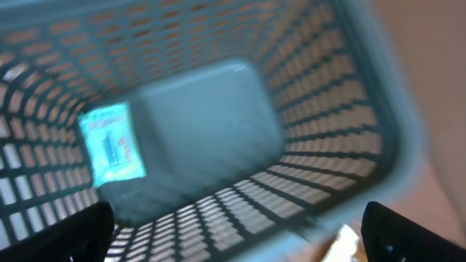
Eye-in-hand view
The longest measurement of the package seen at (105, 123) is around 5.0 inches.
